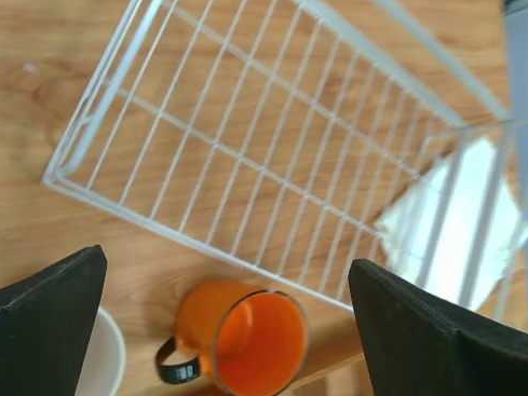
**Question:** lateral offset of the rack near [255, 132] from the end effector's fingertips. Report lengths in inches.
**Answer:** Right 0.9 inches

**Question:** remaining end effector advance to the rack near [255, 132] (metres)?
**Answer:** Roughly 0.254 metres

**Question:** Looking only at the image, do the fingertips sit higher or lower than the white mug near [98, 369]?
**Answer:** Higher

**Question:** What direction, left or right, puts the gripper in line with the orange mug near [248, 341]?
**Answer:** Right

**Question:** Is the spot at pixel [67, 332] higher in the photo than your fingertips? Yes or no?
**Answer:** No

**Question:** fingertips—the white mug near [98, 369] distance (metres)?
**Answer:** Roughly 0.189 metres

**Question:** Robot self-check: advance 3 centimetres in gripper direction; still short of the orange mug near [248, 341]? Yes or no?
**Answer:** Yes

